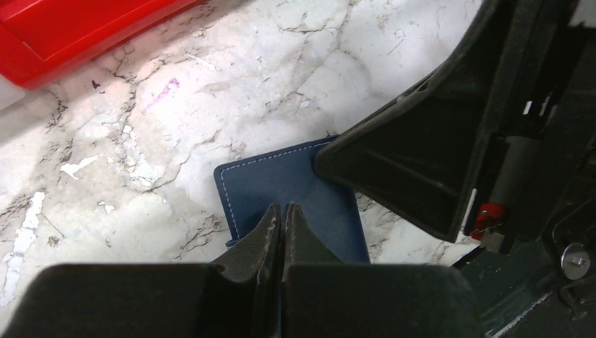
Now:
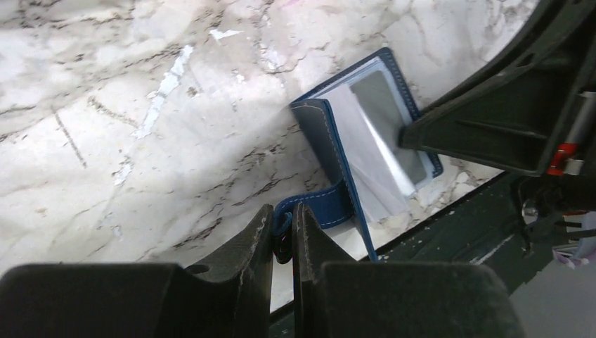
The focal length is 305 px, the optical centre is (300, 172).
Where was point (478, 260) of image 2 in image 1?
[490, 336]
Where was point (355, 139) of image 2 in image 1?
hidden
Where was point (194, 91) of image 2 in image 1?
[56, 240]
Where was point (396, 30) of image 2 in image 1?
[321, 79]
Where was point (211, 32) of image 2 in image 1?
[62, 168]
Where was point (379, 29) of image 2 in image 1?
[293, 88]
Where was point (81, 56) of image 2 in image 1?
out of view
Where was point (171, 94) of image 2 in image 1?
[29, 251]
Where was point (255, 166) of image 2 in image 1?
hidden
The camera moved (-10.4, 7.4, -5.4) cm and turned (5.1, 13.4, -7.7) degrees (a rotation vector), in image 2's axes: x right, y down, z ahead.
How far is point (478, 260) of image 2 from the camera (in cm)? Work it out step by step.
Match in image 1: (490, 336)
Lens distortion: small
Corrected for the turn = (490, 336) rotated by (-5.1, -13.4, 7.7) degrees = (386, 372)
Shift in y = 372 − 260 = 112 px
Pixels from centre = 372 − 172 = 200 px
Depth = (focal length × move down − pixels from centre × move ahead) ÷ shift = (305 × 7.4 − 200 × (-5.4)) ÷ 112 = (2257 − (-1080)) ÷ 112 = 3337 ÷ 112 = 29.8 cm
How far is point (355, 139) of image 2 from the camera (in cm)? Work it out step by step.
Match in image 1: hidden, so can't triangulate
Depth ≈ 19.8 cm
